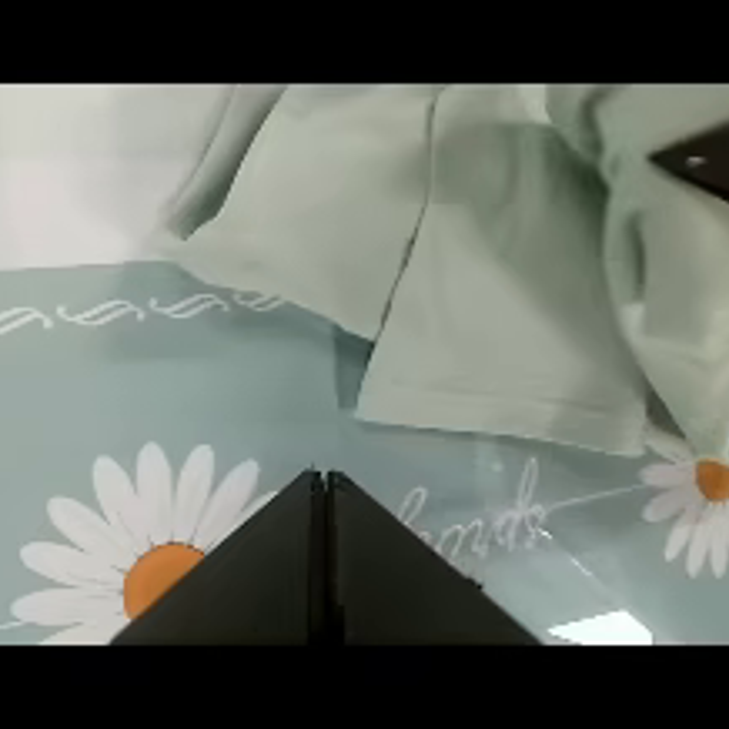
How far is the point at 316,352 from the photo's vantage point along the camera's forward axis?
34.5 centimetres

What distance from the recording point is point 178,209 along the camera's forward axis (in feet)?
1.038

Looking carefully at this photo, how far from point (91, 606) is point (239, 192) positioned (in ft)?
0.567

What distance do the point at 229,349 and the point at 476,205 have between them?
0.399 feet

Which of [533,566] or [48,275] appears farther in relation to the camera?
[533,566]

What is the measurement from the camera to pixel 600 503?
1.375 ft

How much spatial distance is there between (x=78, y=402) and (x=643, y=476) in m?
0.292

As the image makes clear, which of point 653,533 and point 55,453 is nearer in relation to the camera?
point 55,453

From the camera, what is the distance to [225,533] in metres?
0.330

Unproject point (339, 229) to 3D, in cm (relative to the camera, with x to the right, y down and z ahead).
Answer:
(-1.1, -5.7, 33.7)

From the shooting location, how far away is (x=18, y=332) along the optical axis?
0.957ft

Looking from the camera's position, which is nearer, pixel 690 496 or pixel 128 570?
pixel 128 570

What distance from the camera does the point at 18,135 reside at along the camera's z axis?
290 millimetres

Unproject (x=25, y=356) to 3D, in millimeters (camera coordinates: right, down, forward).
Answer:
(-125, -3, 293)

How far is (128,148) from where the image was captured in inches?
12.09

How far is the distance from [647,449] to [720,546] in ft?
0.275

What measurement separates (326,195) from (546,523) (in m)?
0.197

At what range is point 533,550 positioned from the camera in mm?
401

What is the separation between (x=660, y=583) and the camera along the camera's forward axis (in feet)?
1.450

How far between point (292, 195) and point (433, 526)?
16.4 cm

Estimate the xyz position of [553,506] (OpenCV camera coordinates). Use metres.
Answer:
(0.095, 0.071, 0.406)
